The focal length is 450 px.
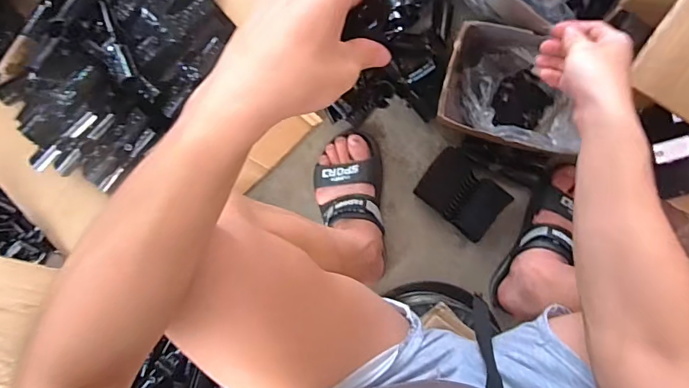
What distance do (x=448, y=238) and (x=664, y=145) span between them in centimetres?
35.1

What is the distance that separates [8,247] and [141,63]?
19.70 inches

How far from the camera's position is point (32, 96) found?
64.0 cm

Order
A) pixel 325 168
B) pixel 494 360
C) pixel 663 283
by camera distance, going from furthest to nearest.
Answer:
pixel 325 168 → pixel 494 360 → pixel 663 283

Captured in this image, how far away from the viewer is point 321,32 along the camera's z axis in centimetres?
26.3

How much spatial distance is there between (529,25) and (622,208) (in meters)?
0.327

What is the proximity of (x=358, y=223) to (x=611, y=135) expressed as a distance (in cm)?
35.2

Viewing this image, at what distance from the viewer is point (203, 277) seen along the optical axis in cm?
31.7

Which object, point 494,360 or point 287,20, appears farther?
point 494,360

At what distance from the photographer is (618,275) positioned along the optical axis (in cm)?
37.9

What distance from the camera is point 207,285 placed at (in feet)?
1.053

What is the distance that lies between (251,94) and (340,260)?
34.5 cm

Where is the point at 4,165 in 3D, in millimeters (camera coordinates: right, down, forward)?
(-525, -44, 692)

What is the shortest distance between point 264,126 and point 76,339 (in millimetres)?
176

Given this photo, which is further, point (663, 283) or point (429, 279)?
point (429, 279)

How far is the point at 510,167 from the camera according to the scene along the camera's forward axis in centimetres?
71.8

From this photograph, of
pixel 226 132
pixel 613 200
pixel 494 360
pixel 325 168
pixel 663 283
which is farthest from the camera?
pixel 325 168

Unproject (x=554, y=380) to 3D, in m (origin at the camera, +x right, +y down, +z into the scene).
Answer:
(0.216, 0.192, 0.460)

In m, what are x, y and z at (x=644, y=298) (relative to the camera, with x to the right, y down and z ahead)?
(0.243, 0.085, 0.363)

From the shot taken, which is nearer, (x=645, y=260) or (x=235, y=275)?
(x=235, y=275)

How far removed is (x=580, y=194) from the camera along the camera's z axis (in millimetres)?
433

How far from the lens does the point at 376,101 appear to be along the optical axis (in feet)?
2.328

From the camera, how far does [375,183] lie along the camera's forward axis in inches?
28.57
